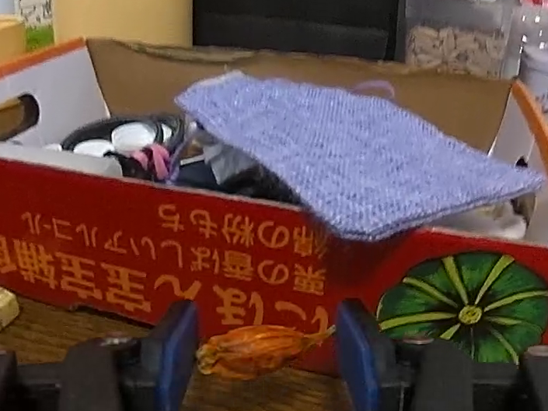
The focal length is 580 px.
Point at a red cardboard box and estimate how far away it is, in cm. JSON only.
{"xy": [117, 245], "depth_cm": 20.5}
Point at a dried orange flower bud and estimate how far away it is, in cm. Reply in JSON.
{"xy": [242, 354], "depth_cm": 14.9}
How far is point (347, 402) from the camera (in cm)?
19.5
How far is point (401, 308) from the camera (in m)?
0.18
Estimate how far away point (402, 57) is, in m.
0.58
